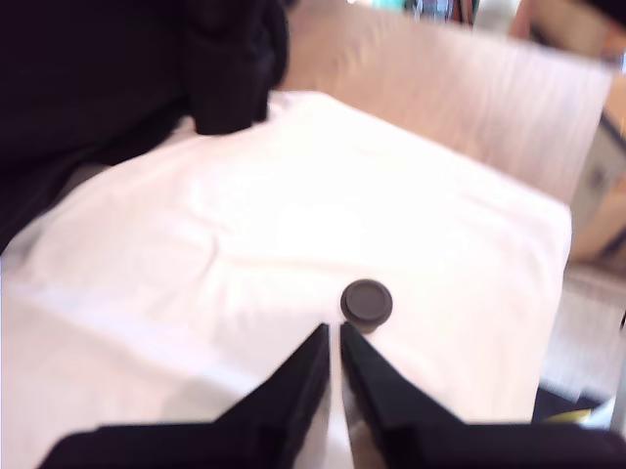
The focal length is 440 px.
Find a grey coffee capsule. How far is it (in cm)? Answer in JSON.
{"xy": [368, 303], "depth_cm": 31.6}
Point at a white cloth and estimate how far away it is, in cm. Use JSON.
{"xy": [244, 244], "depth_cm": 36.5}
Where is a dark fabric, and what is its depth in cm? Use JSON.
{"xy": [109, 79], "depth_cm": 33.3}
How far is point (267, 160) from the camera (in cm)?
40.6
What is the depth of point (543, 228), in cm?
35.7
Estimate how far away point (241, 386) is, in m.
0.31
